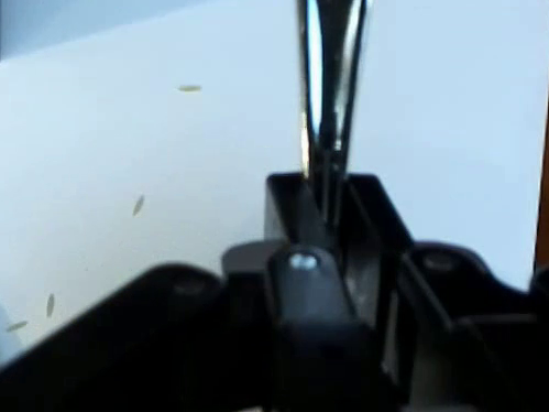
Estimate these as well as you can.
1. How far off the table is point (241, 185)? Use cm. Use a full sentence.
Point (241, 185) is 0.0 centimeters above the table.
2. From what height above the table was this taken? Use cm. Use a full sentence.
The camera is 32.6 centimeters above the table.
